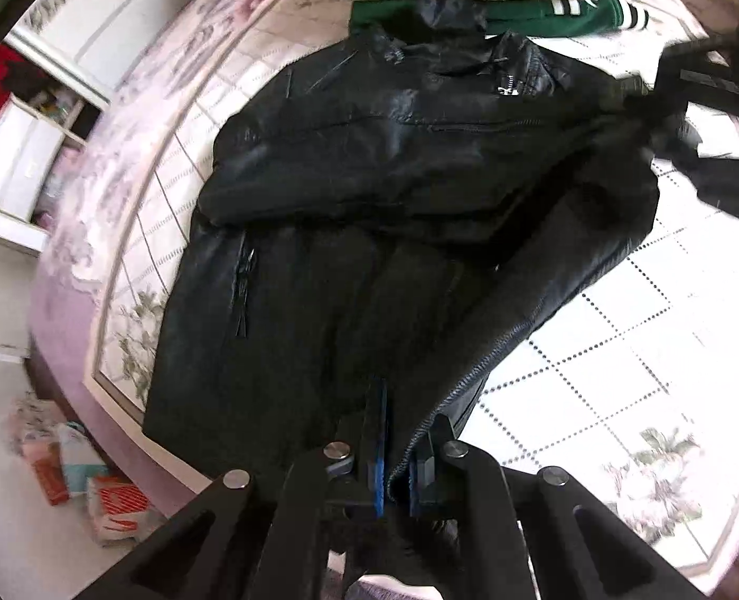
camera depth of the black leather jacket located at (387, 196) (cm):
22.4
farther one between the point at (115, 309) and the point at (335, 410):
point at (115, 309)
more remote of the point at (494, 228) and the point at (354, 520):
point at (494, 228)
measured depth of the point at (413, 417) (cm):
9.4
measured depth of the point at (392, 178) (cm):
22.4
